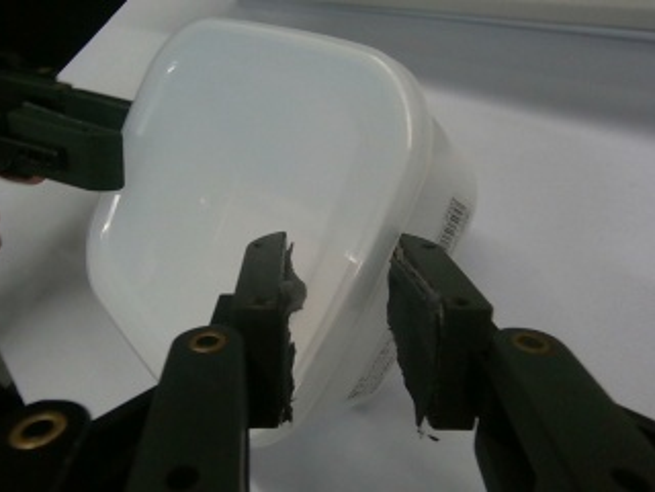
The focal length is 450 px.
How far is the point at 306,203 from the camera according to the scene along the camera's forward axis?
0.400 feet

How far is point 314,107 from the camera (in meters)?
0.134

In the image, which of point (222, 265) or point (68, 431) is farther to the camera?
point (222, 265)

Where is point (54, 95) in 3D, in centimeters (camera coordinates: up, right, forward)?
(6.6, -12.0, 18.7)

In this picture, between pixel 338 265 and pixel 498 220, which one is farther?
pixel 498 220

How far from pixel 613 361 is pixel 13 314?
31.9 centimetres

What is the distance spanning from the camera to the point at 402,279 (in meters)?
0.090

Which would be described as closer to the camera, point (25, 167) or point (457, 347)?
point (457, 347)

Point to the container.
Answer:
[279,134]

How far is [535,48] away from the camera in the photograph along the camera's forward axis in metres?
0.213

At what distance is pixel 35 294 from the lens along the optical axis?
0.898ft

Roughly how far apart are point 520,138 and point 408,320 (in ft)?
0.459

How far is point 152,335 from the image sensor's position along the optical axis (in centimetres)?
15.5

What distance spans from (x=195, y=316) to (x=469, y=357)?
0.312ft

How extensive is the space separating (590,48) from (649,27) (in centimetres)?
2.2

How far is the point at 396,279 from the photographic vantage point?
0.094 metres

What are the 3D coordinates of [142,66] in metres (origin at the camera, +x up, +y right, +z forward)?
(0.149, -0.154, 0.359)

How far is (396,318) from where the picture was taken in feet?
0.312
